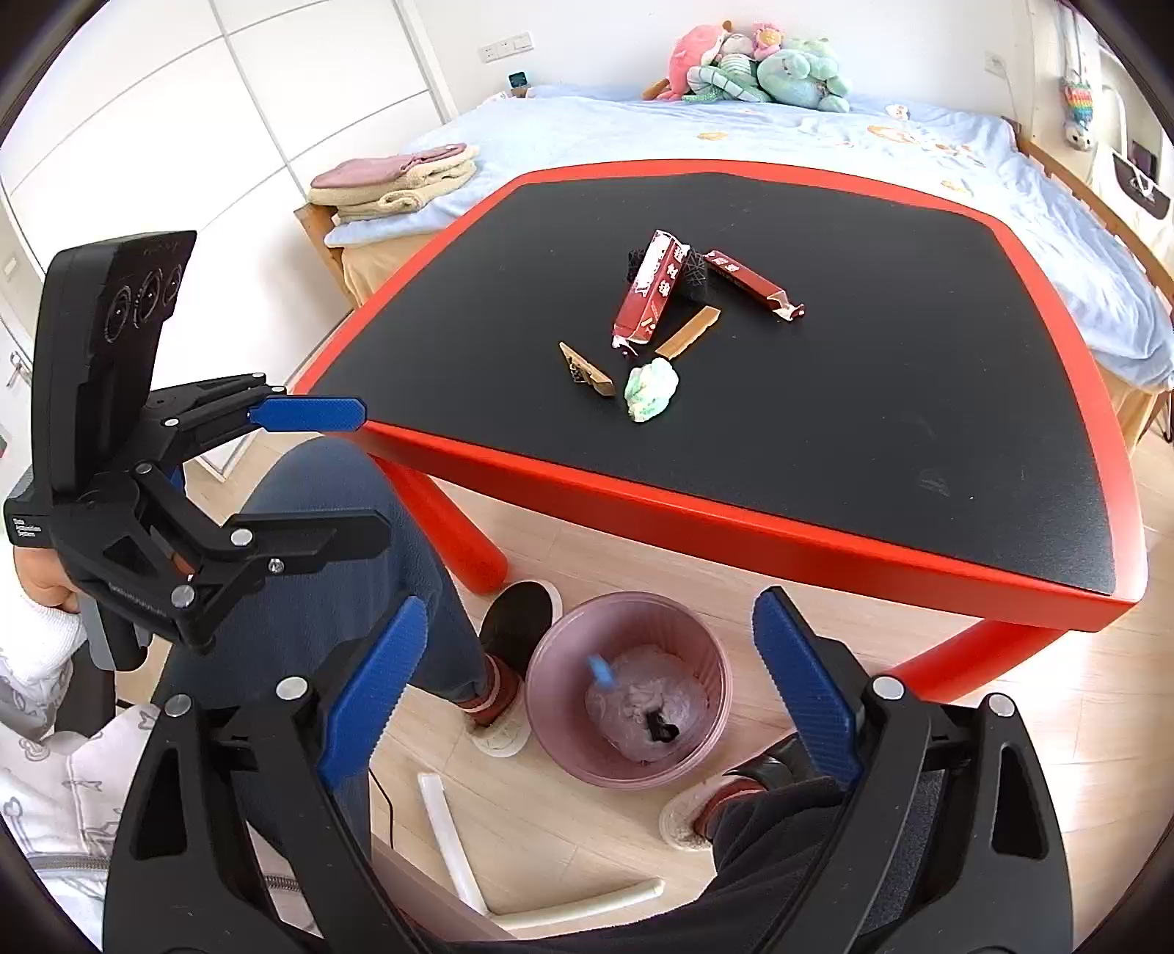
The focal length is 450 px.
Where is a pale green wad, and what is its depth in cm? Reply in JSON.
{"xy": [649, 390], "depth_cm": 24.2}
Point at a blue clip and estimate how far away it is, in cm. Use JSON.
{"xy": [601, 671], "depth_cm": 56.8}
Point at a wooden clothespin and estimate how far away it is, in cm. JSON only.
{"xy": [585, 373], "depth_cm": 26.8}
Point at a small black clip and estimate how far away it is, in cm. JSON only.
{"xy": [663, 726], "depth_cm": 53.7}
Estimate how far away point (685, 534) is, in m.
0.228
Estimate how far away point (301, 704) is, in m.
0.063
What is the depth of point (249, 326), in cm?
114.9
